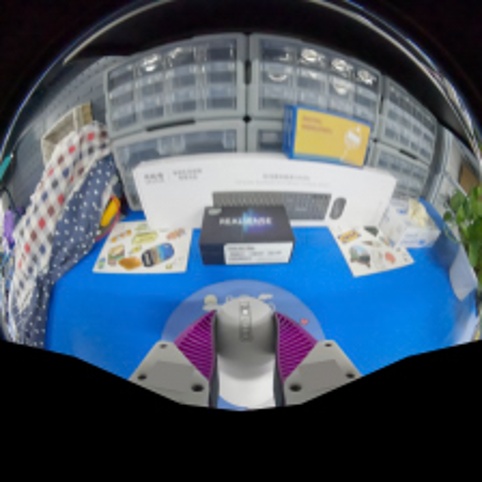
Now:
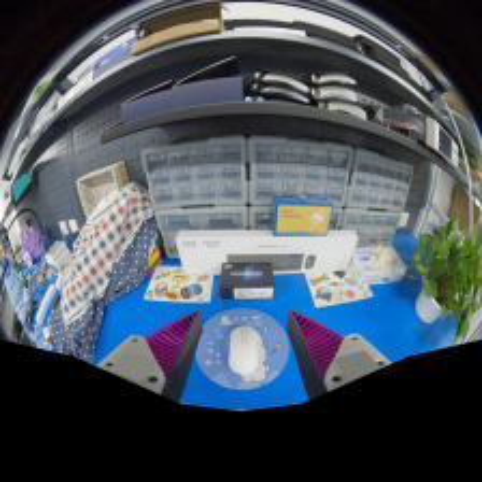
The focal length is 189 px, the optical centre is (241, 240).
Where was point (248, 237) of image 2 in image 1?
[247, 161]
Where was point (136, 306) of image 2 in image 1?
[84, 282]
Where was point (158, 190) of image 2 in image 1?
[117, 111]
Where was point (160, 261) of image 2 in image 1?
[120, 217]
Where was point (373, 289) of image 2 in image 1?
[411, 253]
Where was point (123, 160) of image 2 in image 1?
[89, 100]
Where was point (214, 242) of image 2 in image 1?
[191, 171]
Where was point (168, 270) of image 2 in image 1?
[130, 227]
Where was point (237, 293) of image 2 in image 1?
[231, 254]
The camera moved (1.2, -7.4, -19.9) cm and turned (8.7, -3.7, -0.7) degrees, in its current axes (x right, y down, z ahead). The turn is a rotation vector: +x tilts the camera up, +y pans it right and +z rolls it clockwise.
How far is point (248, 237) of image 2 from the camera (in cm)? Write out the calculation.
Match in image 1: (247, 161)
Lens distortion: too large to triangulate
Estimated depth ≈ 49.2 cm
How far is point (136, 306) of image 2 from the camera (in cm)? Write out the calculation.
Match in image 1: (84, 282)
Lens distortion: too large to triangulate
Estimated depth ≈ 46.6 cm
